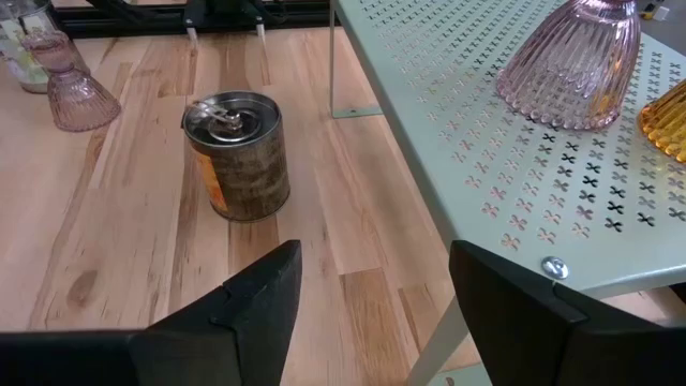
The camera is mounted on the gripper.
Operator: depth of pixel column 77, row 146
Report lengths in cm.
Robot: 36.9 cm
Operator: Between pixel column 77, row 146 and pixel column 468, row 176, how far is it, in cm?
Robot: 40.9 cm
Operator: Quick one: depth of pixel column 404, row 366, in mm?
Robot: 241 mm
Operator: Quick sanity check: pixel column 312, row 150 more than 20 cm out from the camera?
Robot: Yep
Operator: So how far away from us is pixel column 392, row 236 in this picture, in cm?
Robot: 31.3 cm
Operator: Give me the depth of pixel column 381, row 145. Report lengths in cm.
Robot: 39.6 cm
